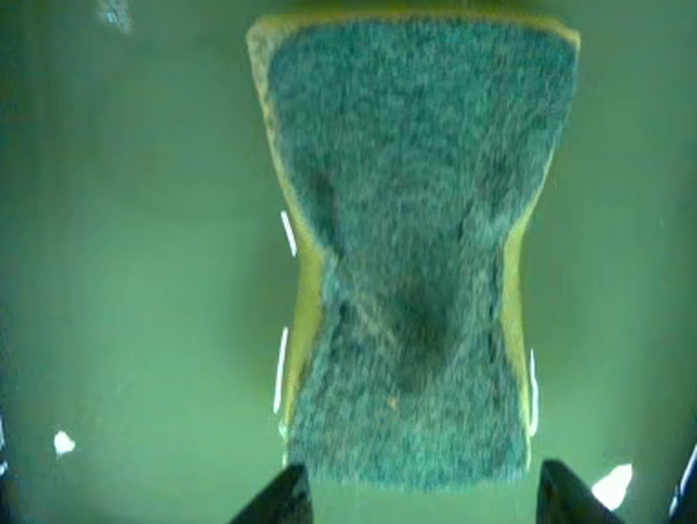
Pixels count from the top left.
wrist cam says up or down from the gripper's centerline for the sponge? up
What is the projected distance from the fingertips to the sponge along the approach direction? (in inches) 1.0 inches
